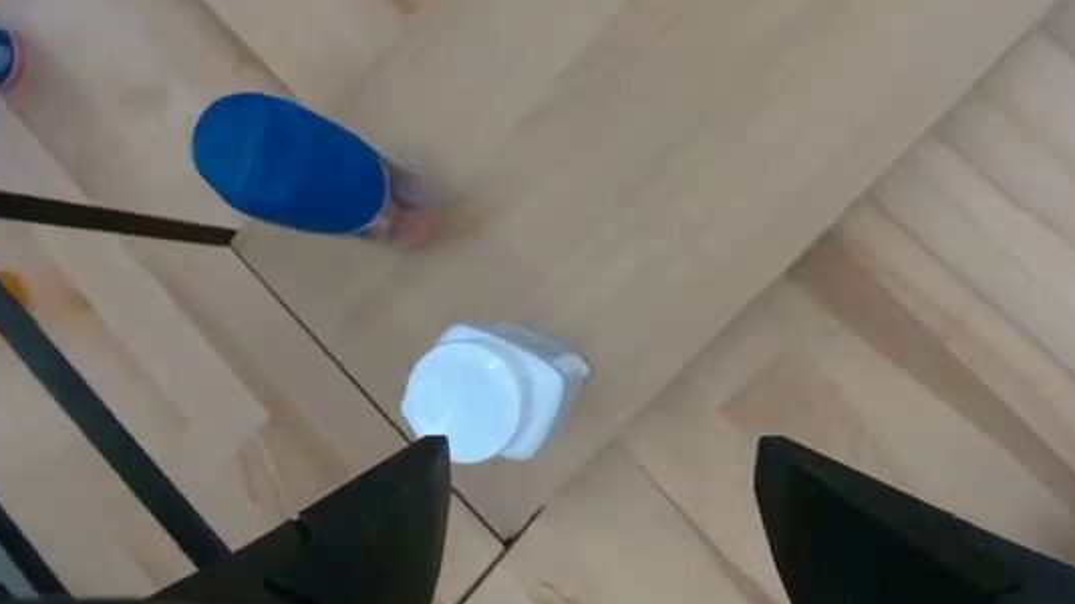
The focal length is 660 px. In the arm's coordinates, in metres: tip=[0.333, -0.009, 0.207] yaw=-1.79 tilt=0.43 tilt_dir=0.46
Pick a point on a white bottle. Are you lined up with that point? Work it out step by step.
White bottle: pixel (498, 377)
Where the gripper would land: (693, 375)
Offset right in the picture ≈ -0.052 m
Offset up in the picture ≈ 0.007 m
Picture right, in the arm's axes = (cos(yaw), sin(yaw)) = (cos(-1.79), sin(-1.79)) = (-0.217, -0.976)
Picture up, in the arm's axes = (-sin(yaw), cos(yaw)) = (0.976, -0.217)
Move = offset right × picture right + offset up × picture up = -0.052 × (-0.217, -0.976) + 0.007 × (0.976, -0.217) = (0.018, 0.049) m
New position = tip + move = (0.333, -0.009) + (0.018, 0.049) = (0.351, 0.040) m
Length of the move = √(0.018² + 0.049²) = 0.052 m
Lined up (within 0.02 m)? 0.052 ≥ 0.02, so no
